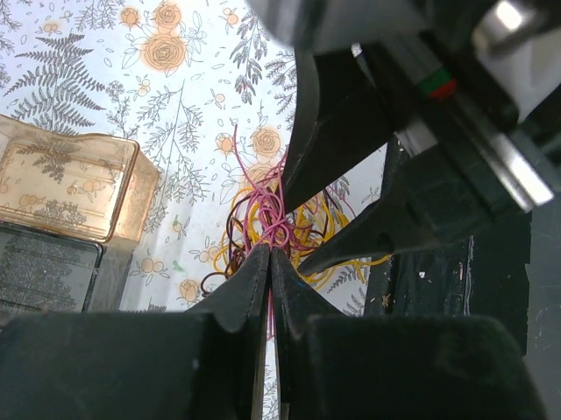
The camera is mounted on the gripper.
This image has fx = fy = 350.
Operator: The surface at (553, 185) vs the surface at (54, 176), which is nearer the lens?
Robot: The surface at (553, 185).
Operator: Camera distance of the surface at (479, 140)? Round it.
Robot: 8 centimeters.
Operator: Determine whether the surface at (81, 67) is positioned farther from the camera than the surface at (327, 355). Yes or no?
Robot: Yes.
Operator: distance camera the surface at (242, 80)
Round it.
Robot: 34 centimeters.
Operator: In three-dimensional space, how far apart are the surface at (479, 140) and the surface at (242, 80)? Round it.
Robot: 30 centimeters.
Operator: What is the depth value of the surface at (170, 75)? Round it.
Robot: 34 centimeters.
